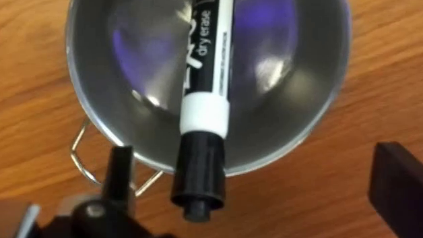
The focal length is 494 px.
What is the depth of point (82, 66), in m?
0.188
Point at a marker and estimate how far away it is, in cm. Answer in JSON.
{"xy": [211, 28], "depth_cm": 20.0}
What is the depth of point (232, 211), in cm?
25.5
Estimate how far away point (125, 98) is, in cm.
22.3
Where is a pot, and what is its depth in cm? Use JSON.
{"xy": [321, 35], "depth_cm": 19.8}
